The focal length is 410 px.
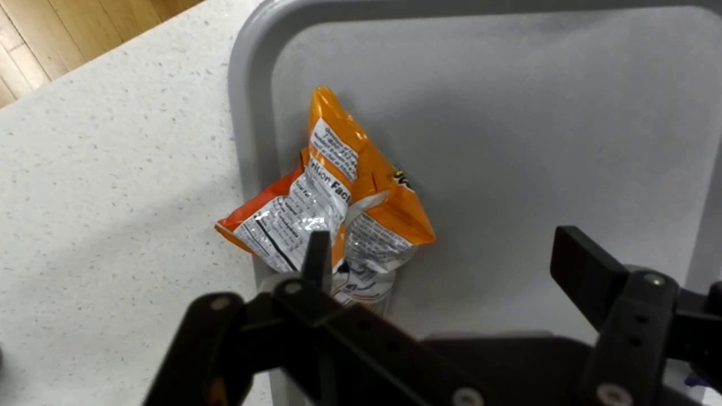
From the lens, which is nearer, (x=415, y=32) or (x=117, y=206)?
(x=415, y=32)

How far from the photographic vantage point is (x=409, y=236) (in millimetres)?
222

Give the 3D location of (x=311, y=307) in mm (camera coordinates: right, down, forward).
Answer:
(-14, 27, 106)

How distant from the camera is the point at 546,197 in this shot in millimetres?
260

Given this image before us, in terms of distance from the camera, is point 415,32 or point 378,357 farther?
point 415,32

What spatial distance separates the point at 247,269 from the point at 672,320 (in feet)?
0.79

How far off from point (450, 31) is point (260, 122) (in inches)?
4.73

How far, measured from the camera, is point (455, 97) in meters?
0.24

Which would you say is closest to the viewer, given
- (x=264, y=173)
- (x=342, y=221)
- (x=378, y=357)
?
(x=378, y=357)

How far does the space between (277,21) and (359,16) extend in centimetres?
4.5

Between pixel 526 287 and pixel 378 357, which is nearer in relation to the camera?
pixel 378 357

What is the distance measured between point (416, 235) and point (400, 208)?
0.056 ft

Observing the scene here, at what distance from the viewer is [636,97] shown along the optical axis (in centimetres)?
23.9

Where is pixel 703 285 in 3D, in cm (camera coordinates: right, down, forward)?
(22.5, 5.4, 27.5)

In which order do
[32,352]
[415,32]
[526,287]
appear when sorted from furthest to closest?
[32,352] > [526,287] > [415,32]

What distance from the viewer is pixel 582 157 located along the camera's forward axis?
0.823ft

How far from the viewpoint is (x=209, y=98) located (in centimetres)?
24.5

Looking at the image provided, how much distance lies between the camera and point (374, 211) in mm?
216

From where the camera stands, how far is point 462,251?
0.898 feet

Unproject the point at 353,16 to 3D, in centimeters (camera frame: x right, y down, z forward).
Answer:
(-0.6, -10.4, 23.0)

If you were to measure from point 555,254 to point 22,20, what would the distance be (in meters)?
1.40

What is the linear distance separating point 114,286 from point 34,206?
0.07 meters

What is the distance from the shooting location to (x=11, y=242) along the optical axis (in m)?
0.28
